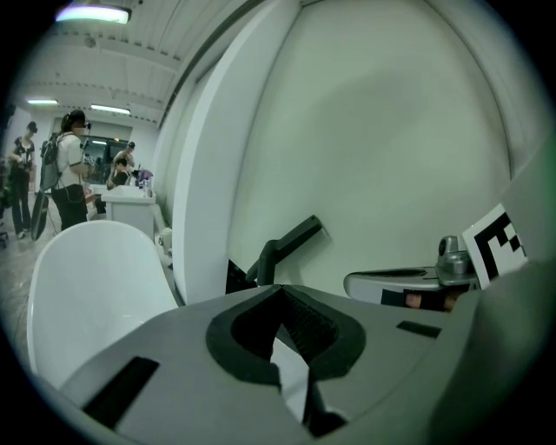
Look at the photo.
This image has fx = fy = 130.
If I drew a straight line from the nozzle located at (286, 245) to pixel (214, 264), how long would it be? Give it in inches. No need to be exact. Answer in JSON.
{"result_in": 15}
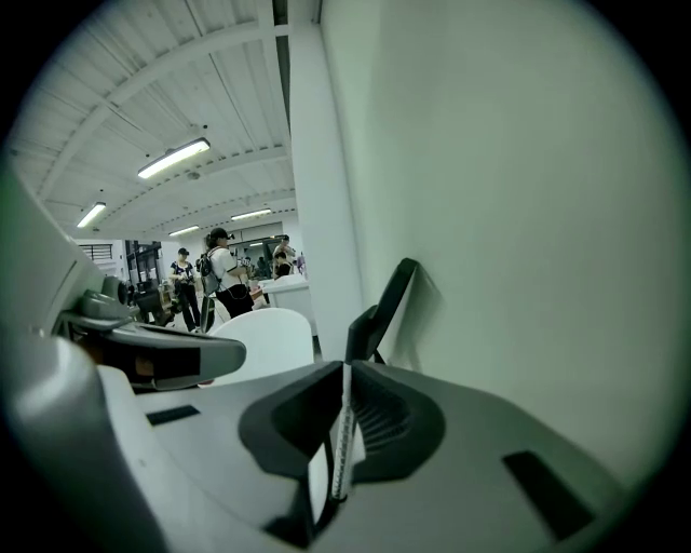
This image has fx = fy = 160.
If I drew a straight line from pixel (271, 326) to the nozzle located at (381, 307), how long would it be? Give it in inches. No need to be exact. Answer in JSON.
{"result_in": 40}
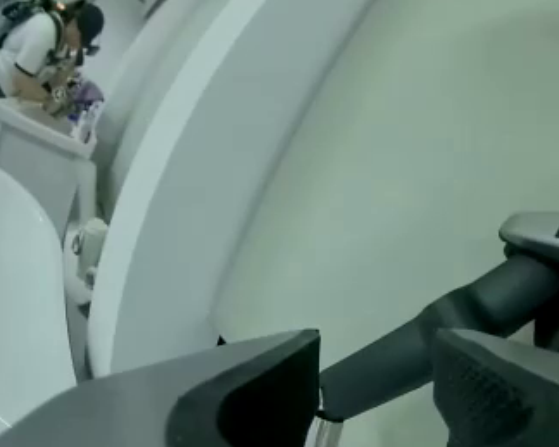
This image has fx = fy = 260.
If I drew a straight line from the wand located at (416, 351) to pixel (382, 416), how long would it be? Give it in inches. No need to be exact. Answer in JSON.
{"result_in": 6}
